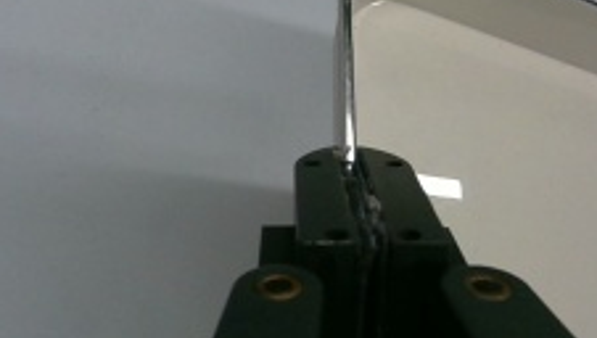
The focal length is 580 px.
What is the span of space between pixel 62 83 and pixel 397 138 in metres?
0.11

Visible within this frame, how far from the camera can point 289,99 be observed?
0.23 metres

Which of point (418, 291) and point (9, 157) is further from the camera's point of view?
point (9, 157)

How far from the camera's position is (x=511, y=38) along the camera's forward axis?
195 millimetres

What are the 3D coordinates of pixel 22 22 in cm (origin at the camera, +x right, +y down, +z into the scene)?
(-9.5, -5.0, 19.5)

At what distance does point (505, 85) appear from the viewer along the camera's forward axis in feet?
0.62

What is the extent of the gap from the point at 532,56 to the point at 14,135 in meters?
0.17

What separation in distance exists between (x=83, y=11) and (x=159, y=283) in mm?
106

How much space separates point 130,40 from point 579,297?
17.3cm

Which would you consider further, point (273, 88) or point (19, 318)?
point (273, 88)

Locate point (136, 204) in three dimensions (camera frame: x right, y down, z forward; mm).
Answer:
(-50, 11, 178)

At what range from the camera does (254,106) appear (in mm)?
219

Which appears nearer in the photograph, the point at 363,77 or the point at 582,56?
the point at 363,77

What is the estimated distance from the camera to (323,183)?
9.5 centimetres

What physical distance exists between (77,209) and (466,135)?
4.70 inches

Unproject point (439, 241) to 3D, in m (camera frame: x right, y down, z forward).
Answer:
(0.019, 0.010, 0.078)

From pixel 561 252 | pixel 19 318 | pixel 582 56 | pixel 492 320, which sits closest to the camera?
pixel 492 320

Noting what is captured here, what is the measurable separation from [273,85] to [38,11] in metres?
0.09

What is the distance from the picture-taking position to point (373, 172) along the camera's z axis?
0.322 ft

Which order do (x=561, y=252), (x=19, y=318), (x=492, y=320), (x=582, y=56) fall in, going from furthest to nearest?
(x=582, y=56), (x=561, y=252), (x=19, y=318), (x=492, y=320)

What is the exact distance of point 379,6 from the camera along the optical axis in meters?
0.18

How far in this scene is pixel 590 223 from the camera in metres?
0.18

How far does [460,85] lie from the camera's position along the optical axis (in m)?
0.18
